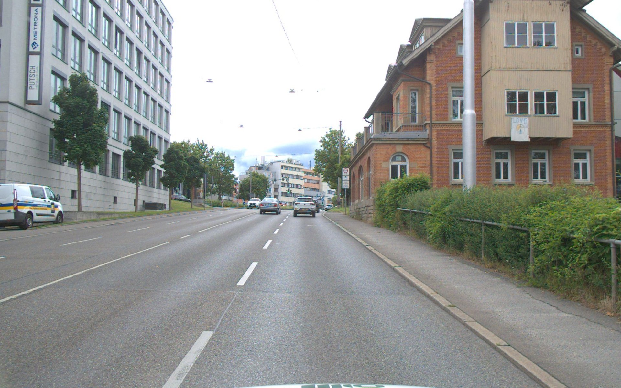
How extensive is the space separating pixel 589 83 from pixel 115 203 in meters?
36.5

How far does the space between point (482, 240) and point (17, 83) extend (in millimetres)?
27442

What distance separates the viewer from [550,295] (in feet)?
25.9

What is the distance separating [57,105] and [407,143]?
2078 centimetres

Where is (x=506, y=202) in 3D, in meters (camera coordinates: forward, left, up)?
(10.76, -3.94, -0.23)

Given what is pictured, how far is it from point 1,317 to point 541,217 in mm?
8160

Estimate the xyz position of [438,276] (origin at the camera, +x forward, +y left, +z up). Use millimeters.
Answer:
(9880, -2320, -1545)

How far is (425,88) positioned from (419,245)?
15.4 metres

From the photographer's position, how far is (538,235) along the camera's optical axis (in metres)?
8.37

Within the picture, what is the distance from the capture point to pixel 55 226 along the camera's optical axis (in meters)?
24.8

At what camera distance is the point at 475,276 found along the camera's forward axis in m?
9.86

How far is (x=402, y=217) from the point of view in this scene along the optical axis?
69.9ft

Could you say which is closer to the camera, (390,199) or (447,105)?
(390,199)

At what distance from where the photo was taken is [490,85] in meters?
27.9

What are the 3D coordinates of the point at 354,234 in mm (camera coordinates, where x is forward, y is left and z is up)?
(20772, -1563, -1665)

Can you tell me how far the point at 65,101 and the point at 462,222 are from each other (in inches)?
1072

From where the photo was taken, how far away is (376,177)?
28.6 m

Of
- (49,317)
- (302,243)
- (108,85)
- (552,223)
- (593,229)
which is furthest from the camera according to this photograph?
(108,85)

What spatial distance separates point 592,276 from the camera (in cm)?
754

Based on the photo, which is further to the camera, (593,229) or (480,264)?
(480,264)

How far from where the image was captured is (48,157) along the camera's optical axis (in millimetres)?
32462

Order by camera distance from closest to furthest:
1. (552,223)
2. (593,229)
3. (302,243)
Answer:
(593,229), (552,223), (302,243)

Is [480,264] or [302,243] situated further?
[302,243]
